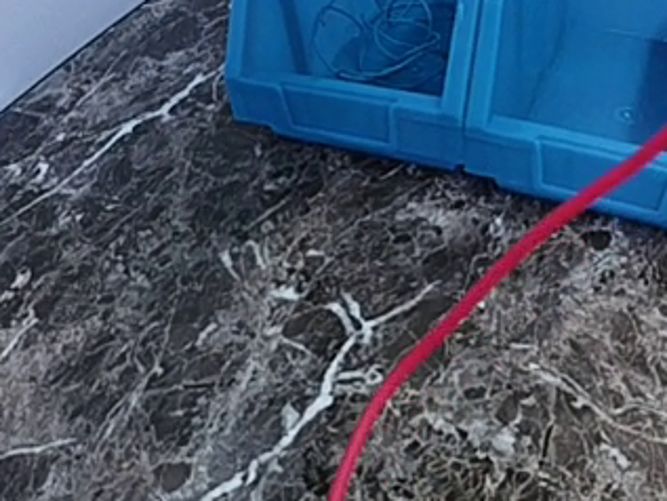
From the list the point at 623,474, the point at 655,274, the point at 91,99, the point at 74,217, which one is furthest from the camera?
the point at 91,99

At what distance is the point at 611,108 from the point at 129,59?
0.38m

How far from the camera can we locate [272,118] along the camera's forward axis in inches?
17.12

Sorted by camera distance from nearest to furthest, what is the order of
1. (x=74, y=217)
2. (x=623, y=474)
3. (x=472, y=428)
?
1. (x=623, y=474)
2. (x=472, y=428)
3. (x=74, y=217)

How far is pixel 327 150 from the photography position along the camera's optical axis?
1.489ft

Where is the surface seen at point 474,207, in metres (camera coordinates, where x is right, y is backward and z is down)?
(0.080, -0.403, -0.024)

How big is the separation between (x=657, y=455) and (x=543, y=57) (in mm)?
280

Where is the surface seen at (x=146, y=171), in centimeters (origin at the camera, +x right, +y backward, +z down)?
(-12.3, -46.1, -5.1)

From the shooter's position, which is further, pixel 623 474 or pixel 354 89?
pixel 354 89

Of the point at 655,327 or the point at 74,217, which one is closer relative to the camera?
the point at 655,327

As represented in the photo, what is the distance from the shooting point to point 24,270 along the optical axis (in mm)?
409

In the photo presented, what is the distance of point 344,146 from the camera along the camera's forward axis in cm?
42.9

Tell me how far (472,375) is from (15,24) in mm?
489

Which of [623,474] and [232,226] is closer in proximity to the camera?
[623,474]

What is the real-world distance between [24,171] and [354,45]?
26.0cm

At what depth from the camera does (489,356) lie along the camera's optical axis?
1.088 ft

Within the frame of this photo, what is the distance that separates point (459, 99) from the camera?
363 millimetres

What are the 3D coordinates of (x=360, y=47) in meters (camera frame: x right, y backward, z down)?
(0.021, -0.530, -0.153)

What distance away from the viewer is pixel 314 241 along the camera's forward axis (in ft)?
1.31

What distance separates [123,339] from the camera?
364 mm

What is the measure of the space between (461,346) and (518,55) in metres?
0.17

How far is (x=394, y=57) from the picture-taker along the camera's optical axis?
517 millimetres

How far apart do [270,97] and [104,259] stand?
0.14 meters
